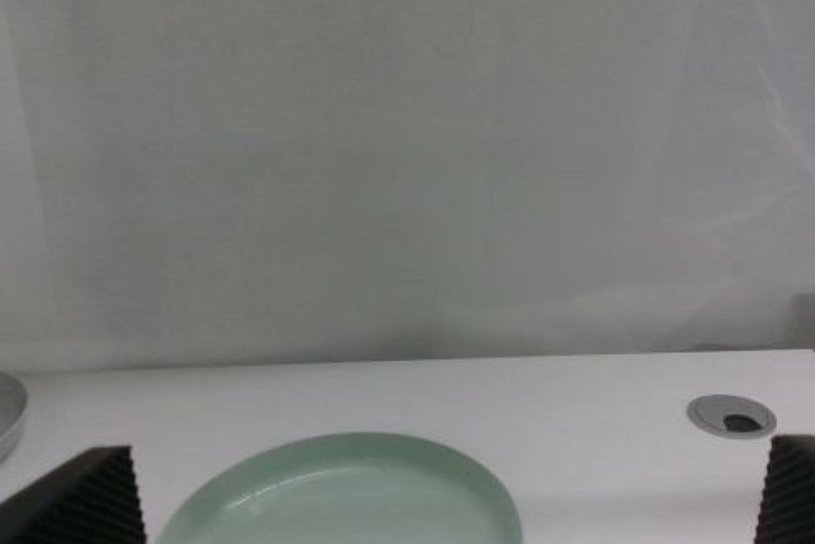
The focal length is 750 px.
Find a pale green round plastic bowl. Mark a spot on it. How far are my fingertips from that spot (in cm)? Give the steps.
Where the fingertips would meet: pixel (468, 493), depth ≈ 11.9 cm
Pale green round plastic bowl: pixel (340, 514), depth ≈ 42.5 cm
Ahead = object depth − fingertip depth = 42.5 − 11.9 = 30.6 cm
Right of the fingertips ≈ -5.5 cm
Down from the fingertips ≈ 9.4 cm
Straight-line distance = √(ahead² + right² + down²) = √(30.6² + (-5.5)² + 9.4²) = 32.5 cm
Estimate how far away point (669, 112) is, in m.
0.57
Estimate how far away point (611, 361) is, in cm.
59.9
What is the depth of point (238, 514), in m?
0.43
